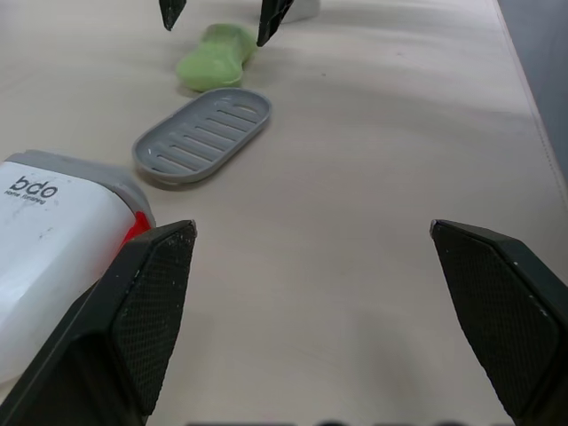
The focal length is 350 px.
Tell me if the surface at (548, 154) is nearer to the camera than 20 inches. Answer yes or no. yes
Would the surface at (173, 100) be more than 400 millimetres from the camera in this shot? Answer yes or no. no
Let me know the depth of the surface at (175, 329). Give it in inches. 3.2
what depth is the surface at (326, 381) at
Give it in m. 0.114
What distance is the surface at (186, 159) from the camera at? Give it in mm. 206
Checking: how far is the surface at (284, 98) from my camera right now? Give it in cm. 26.4
